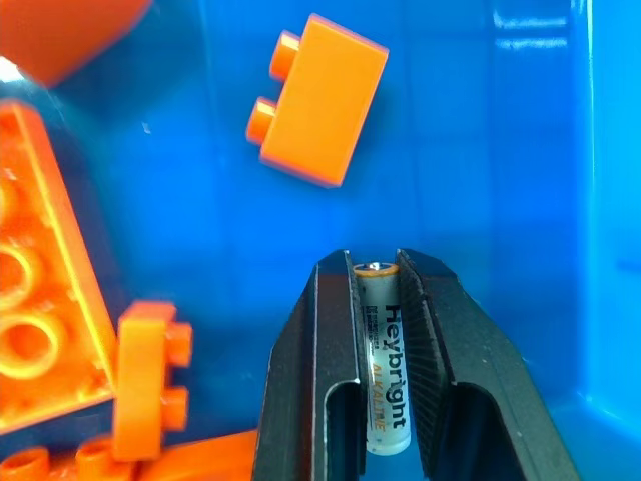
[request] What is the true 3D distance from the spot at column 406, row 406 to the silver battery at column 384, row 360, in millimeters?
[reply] 13 millimeters
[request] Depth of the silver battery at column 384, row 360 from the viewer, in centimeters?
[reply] 9.2 centimeters
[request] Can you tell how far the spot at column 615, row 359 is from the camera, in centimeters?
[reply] 12.1 centimeters
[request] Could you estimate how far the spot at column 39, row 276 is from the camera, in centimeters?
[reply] 8.4 centimeters
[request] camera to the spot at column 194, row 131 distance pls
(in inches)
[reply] 4.0 inches
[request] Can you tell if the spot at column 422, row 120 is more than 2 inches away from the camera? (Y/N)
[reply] Y
